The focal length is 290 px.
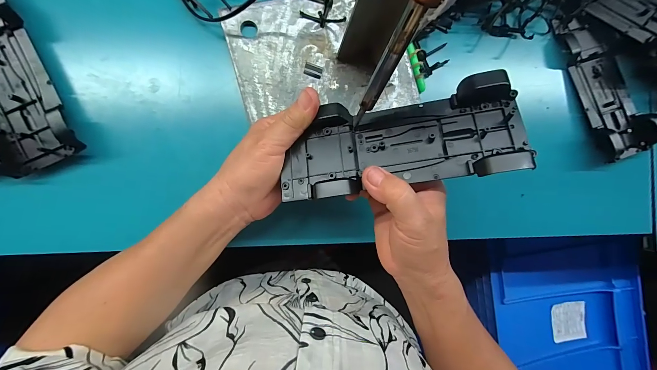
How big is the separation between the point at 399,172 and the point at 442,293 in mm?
112

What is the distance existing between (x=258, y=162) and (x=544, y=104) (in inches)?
14.29

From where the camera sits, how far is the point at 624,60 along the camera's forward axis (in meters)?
0.361

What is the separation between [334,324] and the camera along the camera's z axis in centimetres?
24.8

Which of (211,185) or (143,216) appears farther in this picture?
(143,216)

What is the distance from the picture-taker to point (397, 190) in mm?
212

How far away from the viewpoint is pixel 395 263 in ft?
0.827

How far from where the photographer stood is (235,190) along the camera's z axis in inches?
9.46

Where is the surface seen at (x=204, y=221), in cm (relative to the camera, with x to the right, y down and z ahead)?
(-10.6, 3.2, 24.7)

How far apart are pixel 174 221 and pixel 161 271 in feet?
0.143

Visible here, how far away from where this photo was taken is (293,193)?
0.241m

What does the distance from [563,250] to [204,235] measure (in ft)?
2.066

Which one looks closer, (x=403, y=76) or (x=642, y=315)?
(x=403, y=76)

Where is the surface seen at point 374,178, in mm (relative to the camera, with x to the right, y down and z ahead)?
(36, -5, 222)

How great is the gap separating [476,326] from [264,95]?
1.031 ft

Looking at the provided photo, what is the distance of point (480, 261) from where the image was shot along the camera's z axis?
55.5 cm

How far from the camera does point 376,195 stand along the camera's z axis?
222mm

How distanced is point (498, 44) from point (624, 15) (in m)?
0.143

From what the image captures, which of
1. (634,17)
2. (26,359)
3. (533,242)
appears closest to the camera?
(26,359)

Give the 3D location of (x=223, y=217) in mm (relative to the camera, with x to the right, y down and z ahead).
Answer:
(-91, 29, 249)

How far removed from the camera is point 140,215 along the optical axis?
0.313 m

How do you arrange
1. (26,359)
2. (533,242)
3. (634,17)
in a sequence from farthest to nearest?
(533,242)
(634,17)
(26,359)
